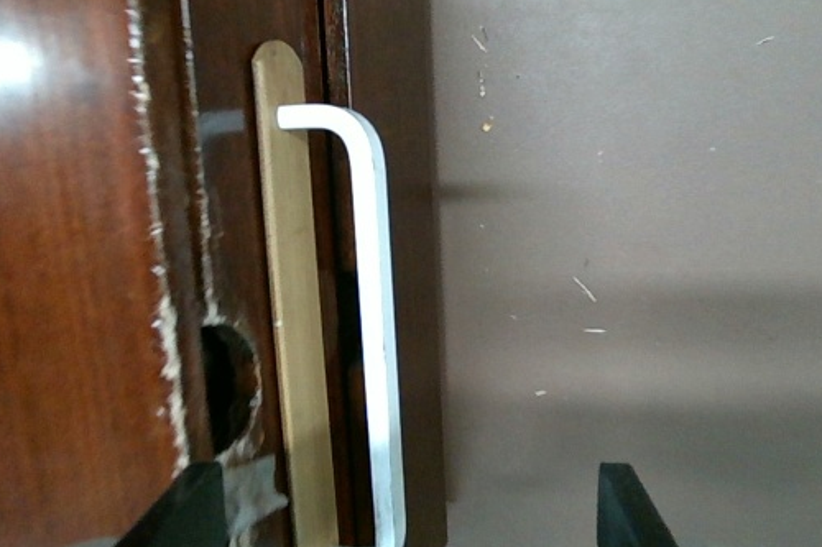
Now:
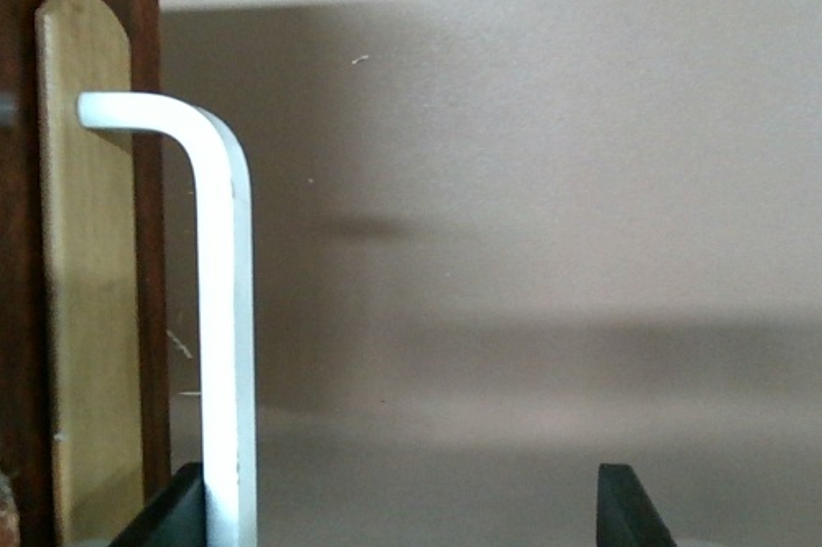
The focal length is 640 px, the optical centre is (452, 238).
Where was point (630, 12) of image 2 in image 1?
out of view
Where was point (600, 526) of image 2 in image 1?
on the gripper
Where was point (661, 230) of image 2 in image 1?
out of view
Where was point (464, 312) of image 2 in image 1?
out of view
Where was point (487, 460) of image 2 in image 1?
out of view
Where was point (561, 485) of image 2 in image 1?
out of view
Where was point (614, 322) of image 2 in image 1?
out of view
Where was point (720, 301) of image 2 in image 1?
out of view
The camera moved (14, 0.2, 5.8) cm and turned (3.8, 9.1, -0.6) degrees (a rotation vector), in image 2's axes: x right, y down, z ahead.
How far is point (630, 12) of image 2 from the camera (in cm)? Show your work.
Match in image 1: out of view, so can't triangulate
Depth ≈ 25.5 cm
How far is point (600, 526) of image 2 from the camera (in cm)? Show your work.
Match in image 1: it moves with the camera, so can't triangulate
Depth ≈ 14.5 cm
